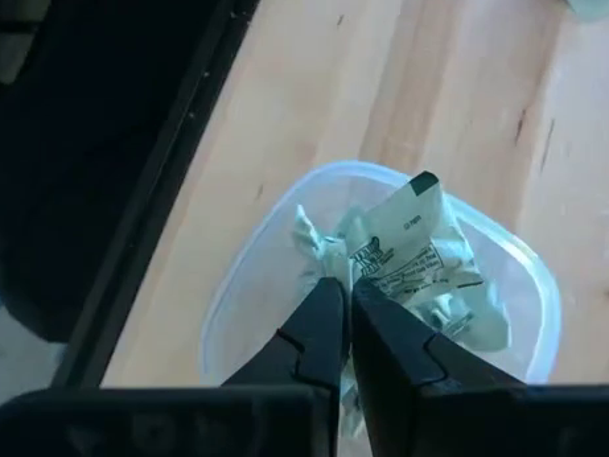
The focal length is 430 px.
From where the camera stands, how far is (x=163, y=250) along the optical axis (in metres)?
0.187

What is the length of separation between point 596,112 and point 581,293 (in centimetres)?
7.8

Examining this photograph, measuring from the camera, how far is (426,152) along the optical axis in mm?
184

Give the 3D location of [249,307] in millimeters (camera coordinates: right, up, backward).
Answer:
(-22, -31, -173)

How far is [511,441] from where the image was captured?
4.1 cm

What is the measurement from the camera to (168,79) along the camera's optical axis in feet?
1.304

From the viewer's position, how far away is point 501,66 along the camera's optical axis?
190mm

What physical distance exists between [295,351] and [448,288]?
59 mm

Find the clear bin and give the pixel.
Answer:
(503,304)

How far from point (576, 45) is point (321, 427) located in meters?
0.218

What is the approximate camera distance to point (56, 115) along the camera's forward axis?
0.398m

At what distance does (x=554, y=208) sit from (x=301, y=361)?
149mm

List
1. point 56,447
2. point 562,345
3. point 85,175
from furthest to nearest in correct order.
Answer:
point 85,175, point 562,345, point 56,447

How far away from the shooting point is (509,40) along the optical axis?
7.57 inches

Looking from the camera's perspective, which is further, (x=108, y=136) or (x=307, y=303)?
(x=108, y=136)

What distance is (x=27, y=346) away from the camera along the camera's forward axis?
0.941m

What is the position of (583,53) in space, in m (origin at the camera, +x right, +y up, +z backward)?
(0.123, 0.077, -0.186)

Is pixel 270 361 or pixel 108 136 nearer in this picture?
pixel 270 361

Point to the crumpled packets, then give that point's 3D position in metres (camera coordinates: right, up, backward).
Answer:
[411, 263], at (0.028, -0.009, -0.113)
